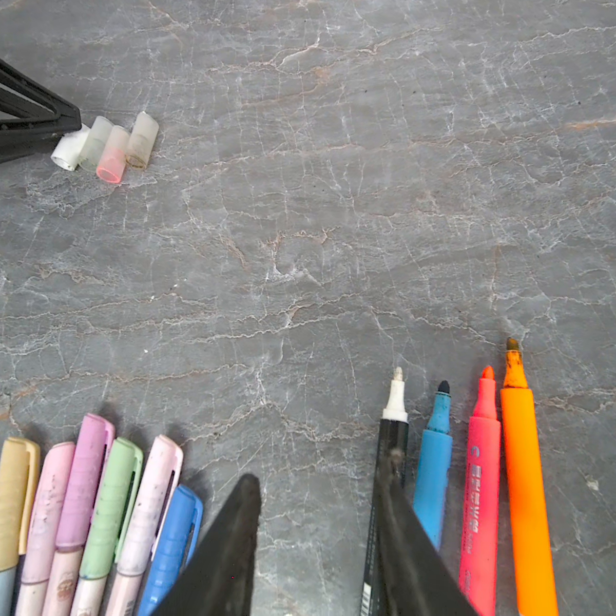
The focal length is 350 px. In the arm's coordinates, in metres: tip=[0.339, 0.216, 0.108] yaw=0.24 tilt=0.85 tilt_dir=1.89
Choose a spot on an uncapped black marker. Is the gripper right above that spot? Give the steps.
Uncapped black marker: pixel (394, 421)
Spot straight below the gripper: (326, 470)
Offset right in the image ~ 0.035 m
Offset up in the image ~ 0.022 m
Image right, in the arm's axes = (cos(yaw), sin(yaw)) = (cos(0.24), sin(0.24)) = (0.971, 0.238)
Image up, in the arm's axes = (-sin(yaw), cos(yaw)) = (-0.238, 0.971)
Move = offset right * image right + offset up * image up = 0.035 * (0.971, 0.238) + 0.022 * (-0.238, 0.971) = (0.029, 0.030) m
New position = tip + move = (0.339, 0.216) + (0.029, 0.030) = (0.368, 0.246) m
Length of the move = sqrt(0.029**2 + 0.030**2) = 0.042 m
Lined up (within 0.02 m)? 0.042 >= 0.02, so no
